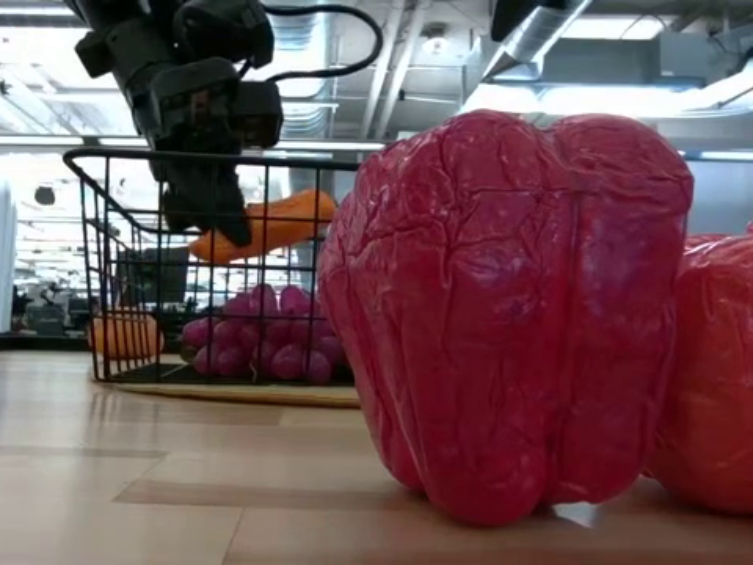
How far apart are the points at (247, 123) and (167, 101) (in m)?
0.110
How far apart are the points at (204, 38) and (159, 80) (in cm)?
12.1
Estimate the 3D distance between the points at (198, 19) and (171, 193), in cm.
13.7
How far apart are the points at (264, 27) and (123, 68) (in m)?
0.118
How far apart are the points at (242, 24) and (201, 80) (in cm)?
12.9
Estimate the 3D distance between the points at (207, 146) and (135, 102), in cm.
8.0
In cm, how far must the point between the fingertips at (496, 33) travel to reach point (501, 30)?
0.7
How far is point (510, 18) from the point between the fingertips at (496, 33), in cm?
1.8
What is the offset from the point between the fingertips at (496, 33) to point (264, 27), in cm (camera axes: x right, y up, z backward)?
-22.0, -3.5, 8.2
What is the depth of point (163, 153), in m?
0.390
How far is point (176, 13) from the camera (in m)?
0.417
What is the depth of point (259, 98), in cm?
40.0
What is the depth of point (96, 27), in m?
0.434
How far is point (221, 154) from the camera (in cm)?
37.0
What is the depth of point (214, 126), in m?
0.363
